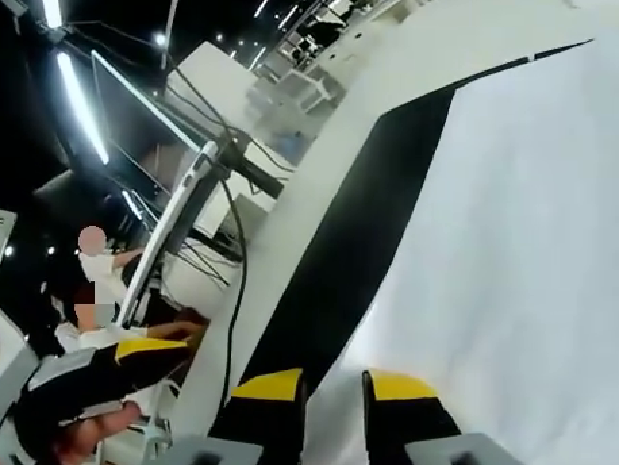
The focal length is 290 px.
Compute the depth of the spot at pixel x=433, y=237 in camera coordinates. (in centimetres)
I'd estimate 13.7 cm.

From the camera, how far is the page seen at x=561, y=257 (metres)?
It's 0.072 m away.

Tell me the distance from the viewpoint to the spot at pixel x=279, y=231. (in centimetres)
Approximately 34.0 cm.

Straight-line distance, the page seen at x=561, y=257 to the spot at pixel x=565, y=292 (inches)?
I get 0.6 in.

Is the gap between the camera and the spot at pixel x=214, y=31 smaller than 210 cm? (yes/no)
No.

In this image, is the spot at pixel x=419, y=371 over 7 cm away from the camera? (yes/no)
Yes.

